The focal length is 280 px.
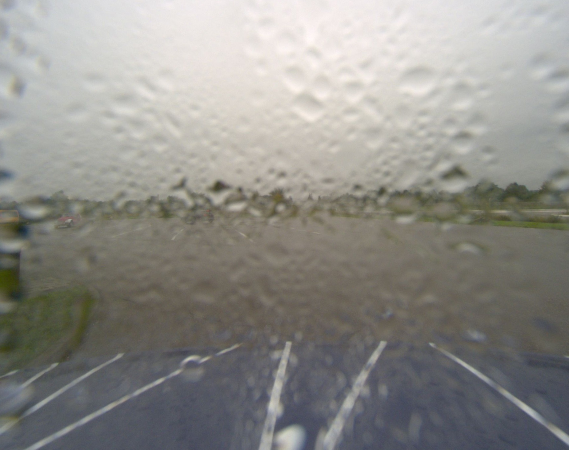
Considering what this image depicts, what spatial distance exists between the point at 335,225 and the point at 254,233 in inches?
252

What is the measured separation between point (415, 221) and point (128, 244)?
57.7 ft

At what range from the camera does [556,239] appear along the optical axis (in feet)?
31.6

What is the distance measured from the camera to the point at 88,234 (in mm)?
19539

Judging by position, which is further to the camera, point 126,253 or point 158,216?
point 158,216

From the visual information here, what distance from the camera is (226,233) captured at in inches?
694

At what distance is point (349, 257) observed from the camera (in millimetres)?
8433

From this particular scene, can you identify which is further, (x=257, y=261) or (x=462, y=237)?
(x=462, y=237)

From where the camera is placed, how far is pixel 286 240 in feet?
42.7

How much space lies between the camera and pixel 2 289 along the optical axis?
4615mm

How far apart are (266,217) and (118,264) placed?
94.7 feet

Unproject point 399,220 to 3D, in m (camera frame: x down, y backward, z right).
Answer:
(-0.35, -21.13, 8.72)

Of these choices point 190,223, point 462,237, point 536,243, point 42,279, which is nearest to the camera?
point 42,279

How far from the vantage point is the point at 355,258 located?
8323 mm

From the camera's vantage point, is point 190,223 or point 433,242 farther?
point 190,223

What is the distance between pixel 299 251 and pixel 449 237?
6.47 metres

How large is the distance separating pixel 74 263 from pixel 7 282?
15.6 ft

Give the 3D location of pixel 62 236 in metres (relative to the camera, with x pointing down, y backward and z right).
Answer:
(0.72, -18.63, -14.42)

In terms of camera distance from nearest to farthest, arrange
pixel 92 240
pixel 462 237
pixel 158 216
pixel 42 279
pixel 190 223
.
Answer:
pixel 42 279
pixel 462 237
pixel 92 240
pixel 190 223
pixel 158 216

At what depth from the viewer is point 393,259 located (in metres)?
7.97

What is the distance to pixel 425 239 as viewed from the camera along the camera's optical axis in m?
11.3

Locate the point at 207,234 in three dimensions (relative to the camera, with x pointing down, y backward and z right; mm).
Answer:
(525, -17379, -4730)

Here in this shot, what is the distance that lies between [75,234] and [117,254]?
12.4 m
